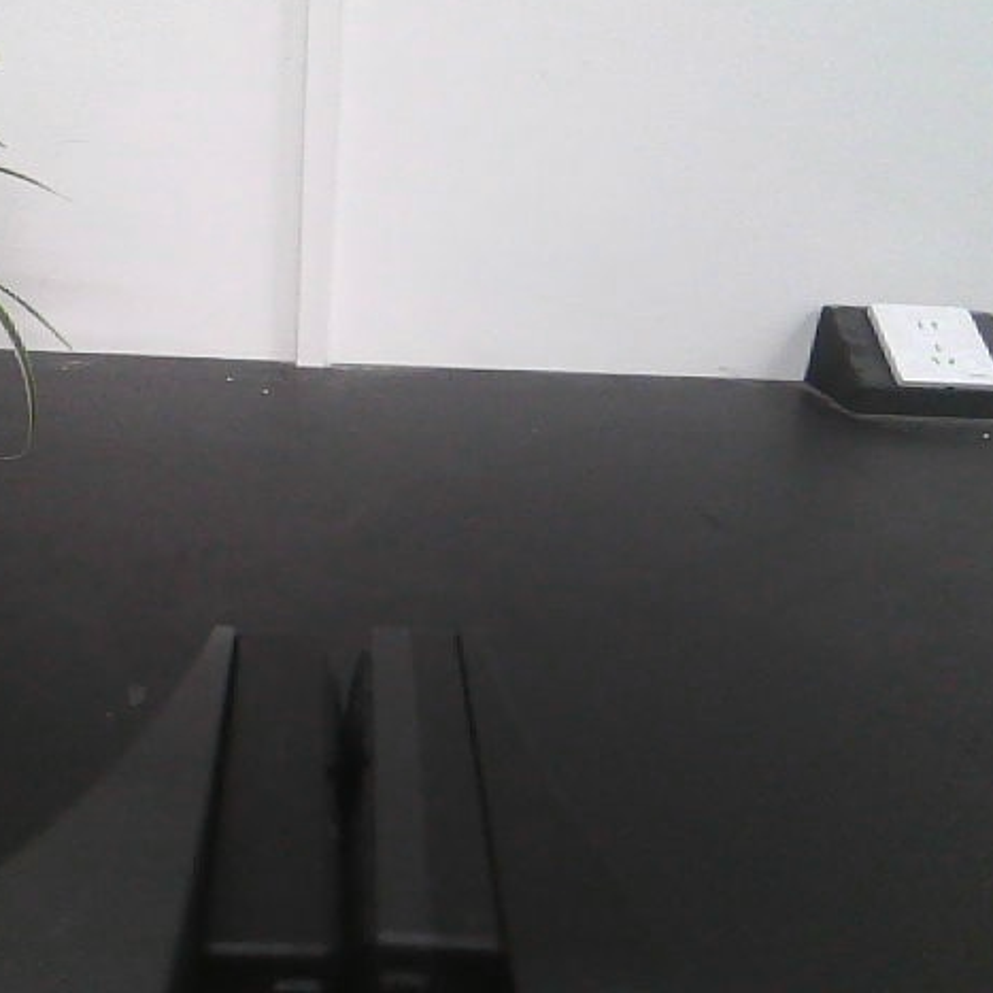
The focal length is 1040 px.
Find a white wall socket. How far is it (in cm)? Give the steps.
Location: (934, 345)
Endpoints: (882, 344), (988, 348)
Span in the image = sqrt((988 - 882)^2 + (348 - 344)^2) = 106 px
Real span ≈ 8.9 cm
Distance from the camera = focal length * real span / span in the image = 1040 * 8.9 / 106 = 87.3 cm
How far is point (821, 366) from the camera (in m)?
0.895
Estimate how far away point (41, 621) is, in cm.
48.2
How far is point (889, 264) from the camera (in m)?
0.890
